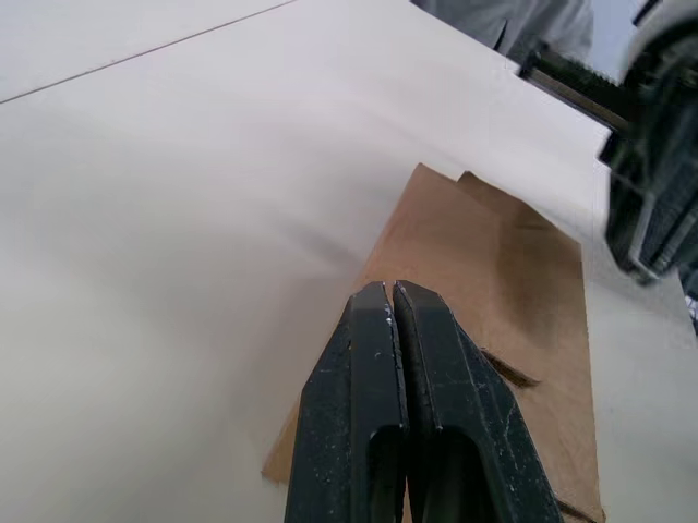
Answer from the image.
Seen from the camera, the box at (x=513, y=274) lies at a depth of 12.9cm.
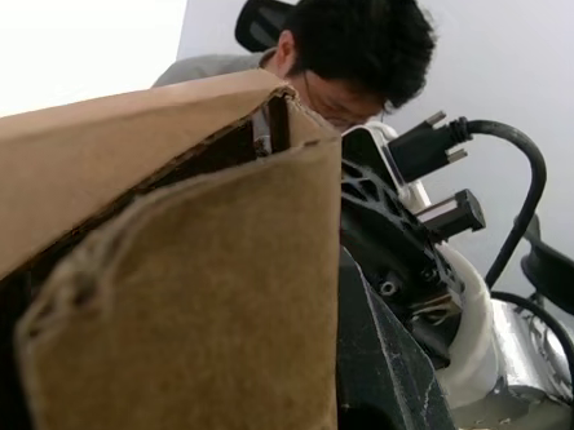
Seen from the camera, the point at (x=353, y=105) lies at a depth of 81.6cm.
